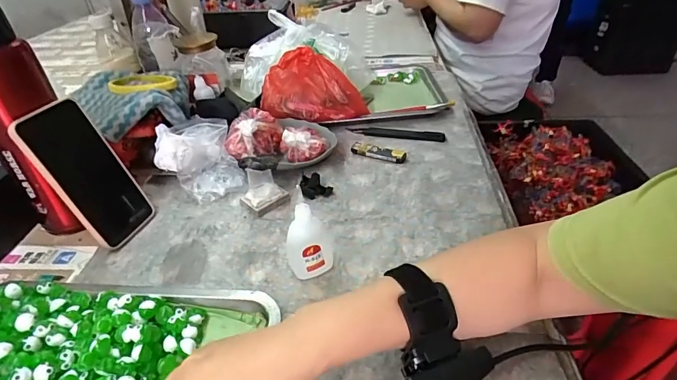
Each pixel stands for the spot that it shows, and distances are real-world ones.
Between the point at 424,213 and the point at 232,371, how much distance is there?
11.49 inches

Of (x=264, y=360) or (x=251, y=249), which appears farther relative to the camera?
(x=251, y=249)

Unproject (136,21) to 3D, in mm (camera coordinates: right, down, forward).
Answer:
(-344, -286, 709)

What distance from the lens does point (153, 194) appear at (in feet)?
1.840

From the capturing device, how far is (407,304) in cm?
28.4

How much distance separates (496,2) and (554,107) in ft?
4.197

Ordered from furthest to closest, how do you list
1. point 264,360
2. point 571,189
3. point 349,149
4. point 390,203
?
point 571,189 → point 349,149 → point 390,203 → point 264,360

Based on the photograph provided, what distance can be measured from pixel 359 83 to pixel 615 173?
0.594 m

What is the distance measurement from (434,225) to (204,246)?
25.7 centimetres

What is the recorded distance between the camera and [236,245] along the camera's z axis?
0.467 metres

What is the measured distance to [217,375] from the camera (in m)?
0.252

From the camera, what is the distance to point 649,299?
0.256 metres

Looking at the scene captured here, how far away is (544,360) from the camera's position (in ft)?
1.079

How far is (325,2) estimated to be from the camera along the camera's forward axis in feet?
4.405

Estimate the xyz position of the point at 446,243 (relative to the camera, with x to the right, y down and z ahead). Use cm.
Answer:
(11.4, 5.6, 43.9)

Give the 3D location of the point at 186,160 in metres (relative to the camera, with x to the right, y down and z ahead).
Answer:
(-0.198, -0.038, 0.545)

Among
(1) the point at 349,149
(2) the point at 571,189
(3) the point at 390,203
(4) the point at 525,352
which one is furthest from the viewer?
(2) the point at 571,189

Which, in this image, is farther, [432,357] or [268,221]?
[268,221]

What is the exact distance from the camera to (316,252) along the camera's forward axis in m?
0.406

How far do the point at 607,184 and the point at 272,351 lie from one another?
0.864 m

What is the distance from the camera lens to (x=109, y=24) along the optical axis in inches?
25.82

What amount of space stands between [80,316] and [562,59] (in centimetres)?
246.4

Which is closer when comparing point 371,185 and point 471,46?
point 371,185
